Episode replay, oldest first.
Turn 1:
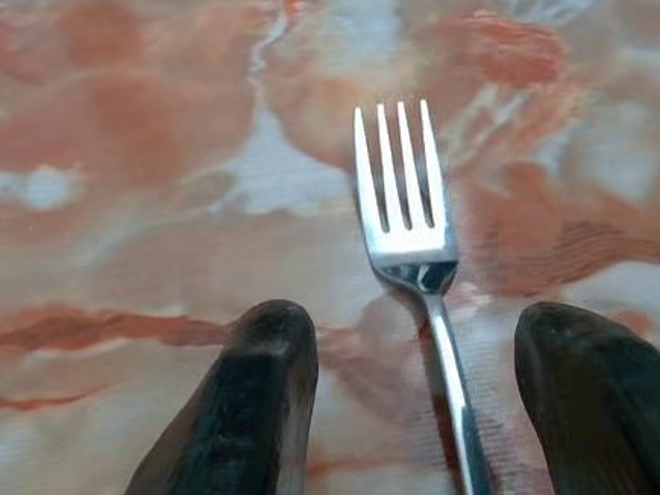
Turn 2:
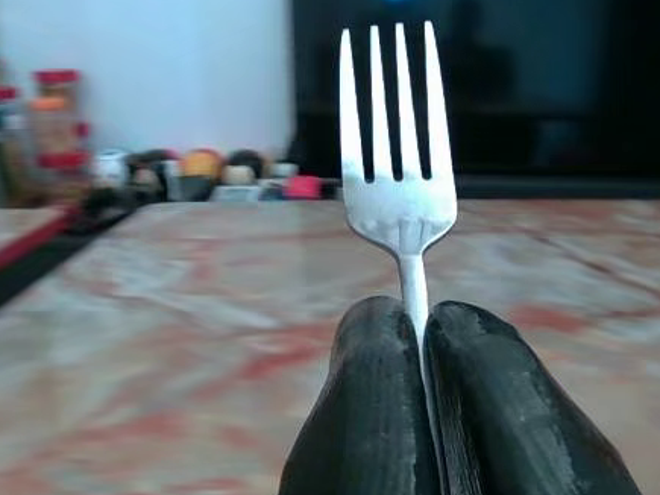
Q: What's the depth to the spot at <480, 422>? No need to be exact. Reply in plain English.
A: 65 millimeters from the camera.
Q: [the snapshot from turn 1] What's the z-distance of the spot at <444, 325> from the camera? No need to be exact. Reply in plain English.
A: That's 135 millimeters.
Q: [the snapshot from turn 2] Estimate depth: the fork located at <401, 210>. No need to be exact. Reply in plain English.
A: That's 120 millimeters.
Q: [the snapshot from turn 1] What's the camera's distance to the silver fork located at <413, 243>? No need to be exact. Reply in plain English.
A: I'd estimate 150 millimeters.
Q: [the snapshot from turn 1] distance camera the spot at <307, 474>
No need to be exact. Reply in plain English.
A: It's roughly 121 millimeters from the lens.
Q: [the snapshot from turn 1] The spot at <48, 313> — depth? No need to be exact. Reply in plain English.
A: It's about 148 millimeters away.
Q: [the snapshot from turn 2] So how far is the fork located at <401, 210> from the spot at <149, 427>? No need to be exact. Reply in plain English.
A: Roughly 303 millimeters in a straight line.
